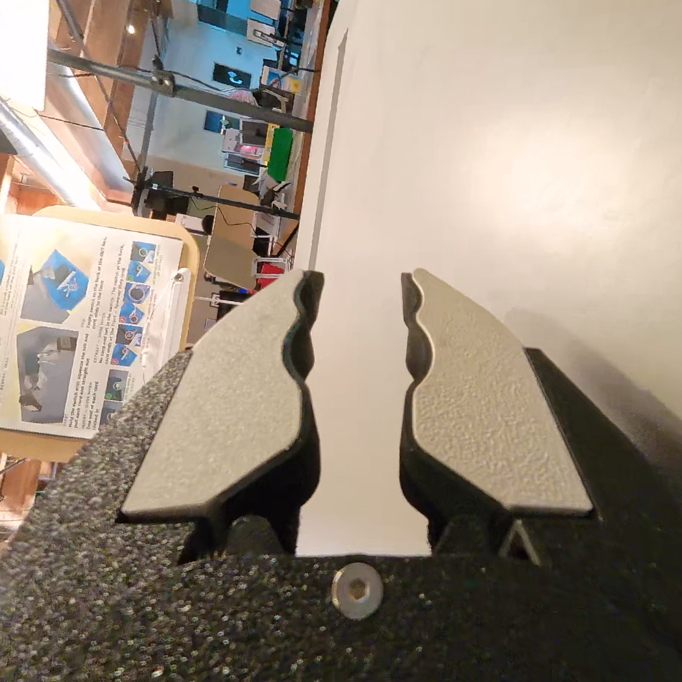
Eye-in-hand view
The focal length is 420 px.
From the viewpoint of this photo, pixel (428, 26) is 251 millimetres away.
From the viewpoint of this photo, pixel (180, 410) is 81 millimetres away.
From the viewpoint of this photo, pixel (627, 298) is 103 millimetres away.
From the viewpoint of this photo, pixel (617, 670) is 45 millimetres away.
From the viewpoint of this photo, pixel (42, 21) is 581 millimetres away.
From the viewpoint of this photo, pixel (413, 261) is 233 millimetres away.
